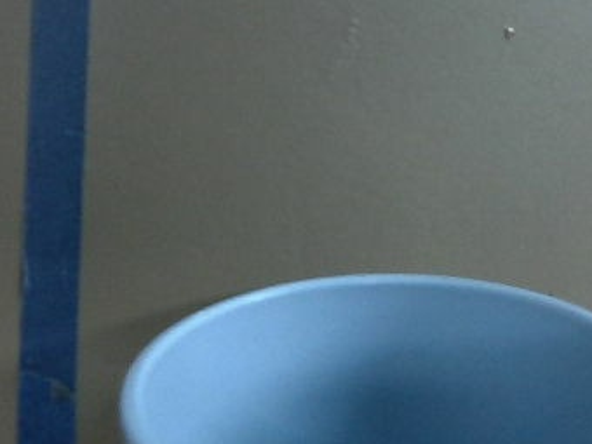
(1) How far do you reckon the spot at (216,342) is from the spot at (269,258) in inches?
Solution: 0.8 in
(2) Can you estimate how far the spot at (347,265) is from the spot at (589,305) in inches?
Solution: 2.3 in
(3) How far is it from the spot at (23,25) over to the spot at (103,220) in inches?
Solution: 1.5 in
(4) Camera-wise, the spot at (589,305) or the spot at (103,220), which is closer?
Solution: the spot at (103,220)
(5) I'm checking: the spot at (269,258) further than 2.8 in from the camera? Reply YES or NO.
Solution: YES
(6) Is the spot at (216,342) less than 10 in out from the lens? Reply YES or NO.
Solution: YES
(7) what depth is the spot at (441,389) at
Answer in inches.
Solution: 6.1 in
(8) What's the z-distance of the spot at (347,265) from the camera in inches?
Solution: 6.3 in
